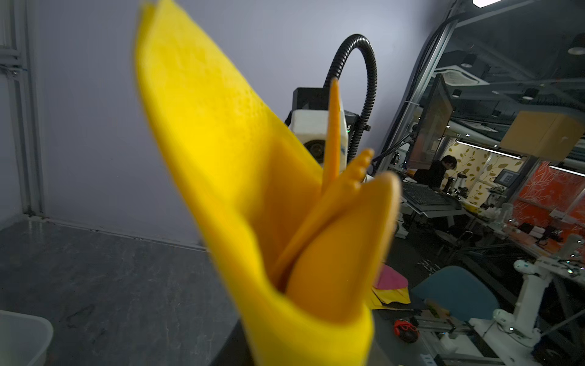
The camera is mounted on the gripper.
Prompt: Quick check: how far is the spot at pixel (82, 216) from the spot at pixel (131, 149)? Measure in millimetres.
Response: About 270mm apart.

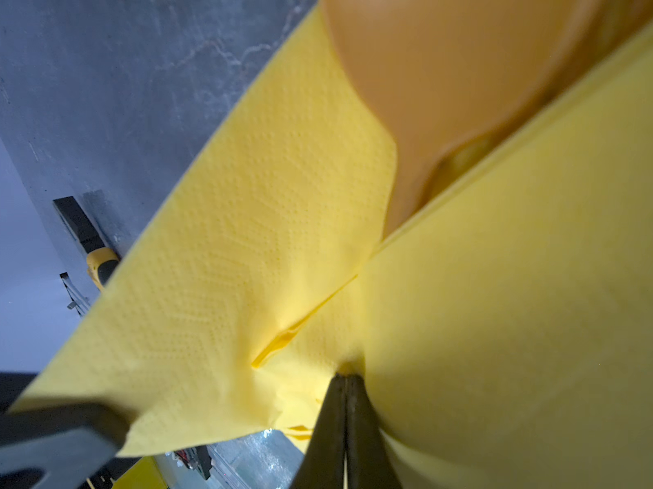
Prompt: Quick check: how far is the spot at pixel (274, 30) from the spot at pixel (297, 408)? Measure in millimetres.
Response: About 119mm apart.

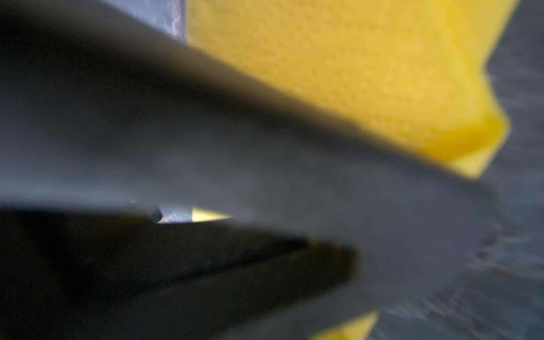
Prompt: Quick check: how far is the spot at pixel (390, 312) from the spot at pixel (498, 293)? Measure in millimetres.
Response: About 31mm apart.

